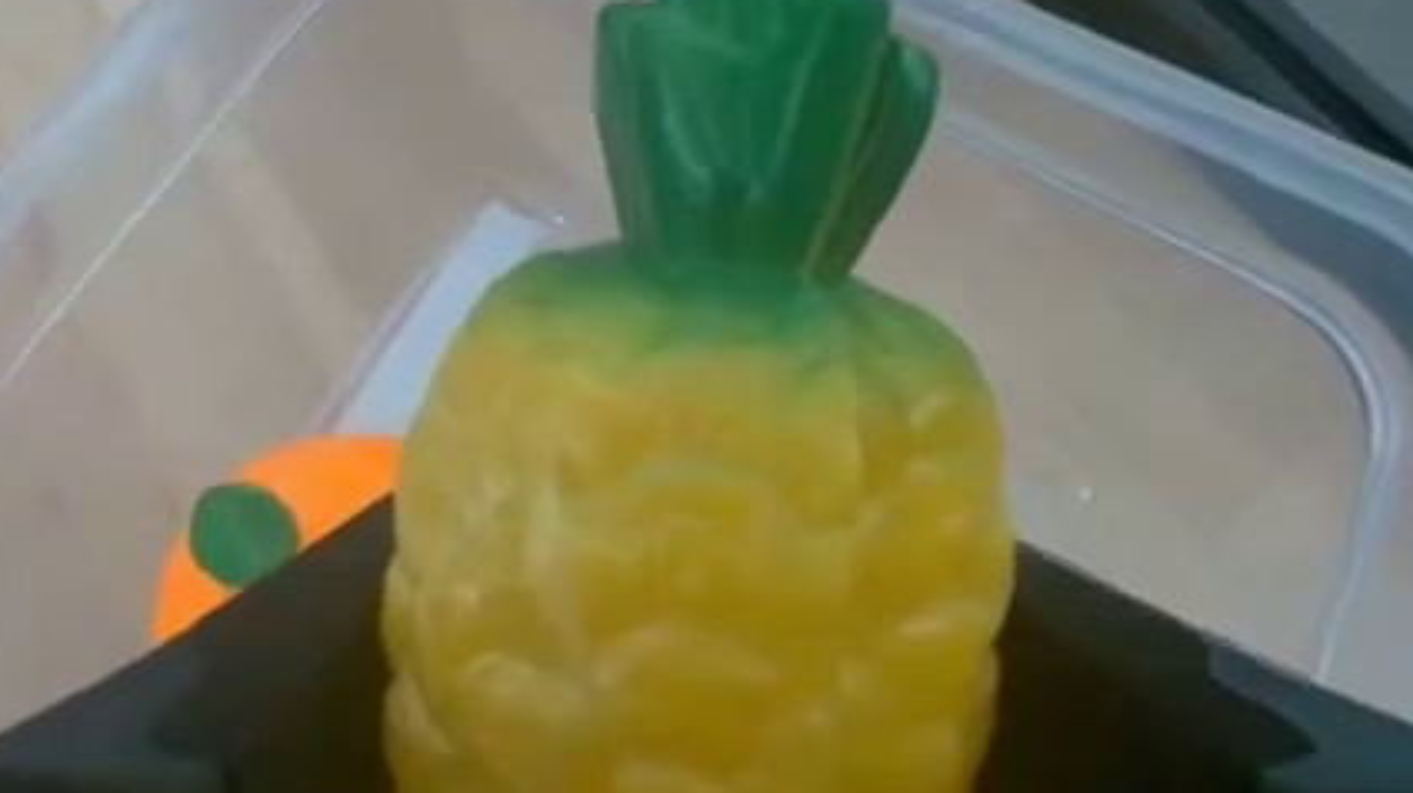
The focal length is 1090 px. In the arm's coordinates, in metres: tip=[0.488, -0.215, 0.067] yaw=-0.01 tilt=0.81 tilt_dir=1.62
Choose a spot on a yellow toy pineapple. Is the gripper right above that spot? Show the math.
Yellow toy pineapple: pixel (698, 628)
Where the gripper would land: (666, 568)
Error right in the image ≈ 0.000 m
Error up in the image ≈ -0.015 m
Image right, in the arm's axes = (cos(yaw), sin(yaw)) = (cos(-0.01), sin(-0.01)) = (1.000, -0.010)
Image up, in the arm's axes = (-sin(yaw), cos(yaw)) = (0.010, 1.000)
Move = error right × image right + error up × image up = 0.000 × (1.000, -0.010) + (-0.015) × (0.010, 1.000) = (0.000, -0.015) m
Goal = tip + move = (0.488, -0.215) + (0.000, -0.015) = (0.488, -0.230) m
Distance to move = √(0.000² + (-0.015)²) = 0.015 m
Lined up (within 0.02 m)? 0.015 < 0.02, so yes
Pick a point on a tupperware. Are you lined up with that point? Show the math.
Tupperware: pixel (1364, 294)
Where the gripper would land: (666, 568)
Error right in the image ≈ 0.086 m
Error up in the image ≈ 0.036 m
Image right, in the arm's axes = (cos(yaw), sin(yaw)) = (cos(-0.01), sin(-0.01)) = (1.000, -0.010)
Image up, in the arm's axes = (-sin(yaw), cos(yaw)) = (0.010, 1.000)
Move = error right × image right + error up × image up = 0.086 × (1.000, -0.010) + 0.036 × (0.010, 1.000) = (0.086, 0.035) m
Goal = tip + move = (0.488, -0.215) + (0.086, 0.035) = (0.574, -0.180) m
Distance to move = √(0.086² + 0.035²) = 0.093 m
Lined up (within 0.02 m)? 0.093 ≥ 0.02, so no
